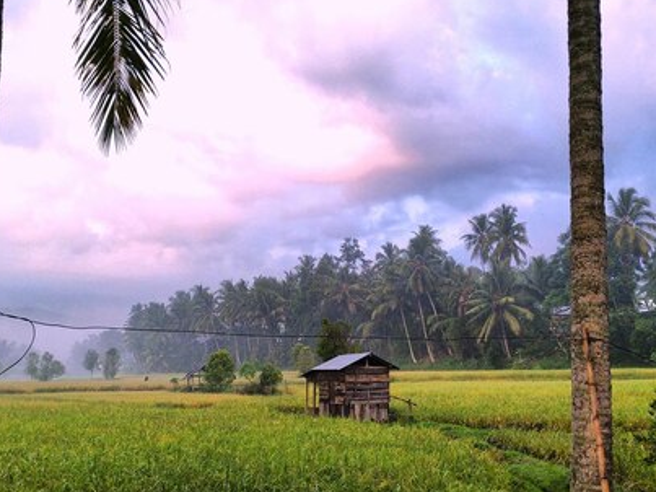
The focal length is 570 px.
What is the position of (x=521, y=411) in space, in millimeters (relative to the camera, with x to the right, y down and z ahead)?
(7045, 5996, 20369)

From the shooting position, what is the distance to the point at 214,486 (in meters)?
8.84

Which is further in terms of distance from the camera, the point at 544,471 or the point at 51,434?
the point at 51,434

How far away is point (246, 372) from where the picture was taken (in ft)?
147

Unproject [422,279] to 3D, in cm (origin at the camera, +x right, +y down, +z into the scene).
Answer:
(1170, 412, 6964)

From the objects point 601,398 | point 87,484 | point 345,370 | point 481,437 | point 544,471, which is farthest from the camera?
point 345,370

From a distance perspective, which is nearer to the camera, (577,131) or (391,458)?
(577,131)

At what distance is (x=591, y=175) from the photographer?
6.90m

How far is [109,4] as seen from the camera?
6.65 m

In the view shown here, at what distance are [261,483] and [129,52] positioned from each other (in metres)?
6.57

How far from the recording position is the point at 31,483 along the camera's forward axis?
9.77 m

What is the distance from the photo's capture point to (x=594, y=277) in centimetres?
682

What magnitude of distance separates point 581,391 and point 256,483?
5238 millimetres

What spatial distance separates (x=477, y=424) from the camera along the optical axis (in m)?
19.5

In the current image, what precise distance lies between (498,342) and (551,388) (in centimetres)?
2915

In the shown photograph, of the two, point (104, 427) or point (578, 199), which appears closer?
point (578, 199)

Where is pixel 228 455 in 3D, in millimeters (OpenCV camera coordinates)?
(-1954, 4168, 11568)

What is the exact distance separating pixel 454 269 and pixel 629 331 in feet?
82.8

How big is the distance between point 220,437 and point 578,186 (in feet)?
37.5

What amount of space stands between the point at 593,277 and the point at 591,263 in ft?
0.60

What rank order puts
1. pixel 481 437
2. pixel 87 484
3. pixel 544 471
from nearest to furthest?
pixel 87 484 < pixel 544 471 < pixel 481 437

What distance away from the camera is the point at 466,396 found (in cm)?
2641

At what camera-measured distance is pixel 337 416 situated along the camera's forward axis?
76.0 feet
